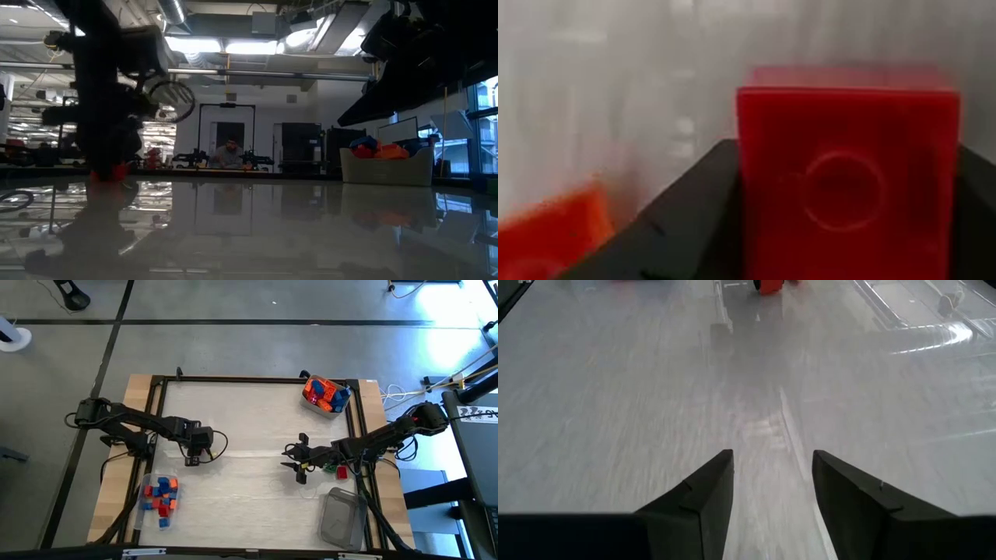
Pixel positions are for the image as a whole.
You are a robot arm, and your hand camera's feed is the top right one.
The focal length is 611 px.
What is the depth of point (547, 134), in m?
0.122
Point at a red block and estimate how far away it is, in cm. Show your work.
Pixel: (846, 177)
Endpoints: (743, 180), (954, 183)
Span in pixels = √((954 - 743)² + (183 - 180)²) = 211 px
Physical span ≈ 3.0 cm
Distance = focal length × physical span / span in pixels = 611 × 3.0 / 211 = 8.7 cm
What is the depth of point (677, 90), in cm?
11.6
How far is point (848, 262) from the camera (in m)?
0.089
